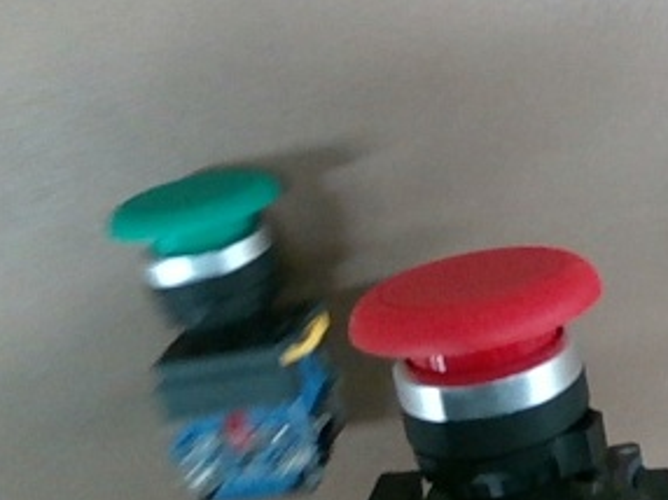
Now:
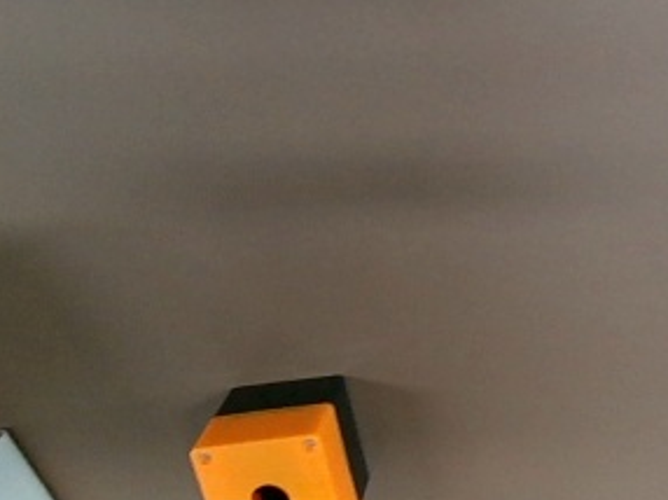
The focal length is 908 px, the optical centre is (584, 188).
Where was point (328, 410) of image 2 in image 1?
out of view
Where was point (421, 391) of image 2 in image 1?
out of view
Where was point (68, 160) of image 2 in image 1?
out of view
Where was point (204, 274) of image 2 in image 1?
out of view
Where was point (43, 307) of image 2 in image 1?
out of view
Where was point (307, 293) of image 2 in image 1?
out of view
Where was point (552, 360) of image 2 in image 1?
out of view
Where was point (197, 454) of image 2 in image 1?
out of view
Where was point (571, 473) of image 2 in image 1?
out of view
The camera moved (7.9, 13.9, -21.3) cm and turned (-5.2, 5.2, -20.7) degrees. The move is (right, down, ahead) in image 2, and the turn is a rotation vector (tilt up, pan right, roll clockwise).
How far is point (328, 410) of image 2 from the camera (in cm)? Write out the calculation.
In image 1: out of view, so can't triangulate
Depth by eye ≈ 51.5 cm
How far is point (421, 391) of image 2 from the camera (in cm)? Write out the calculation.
In image 1: out of view, so can't triangulate
Depth by eye ≈ 55.1 cm
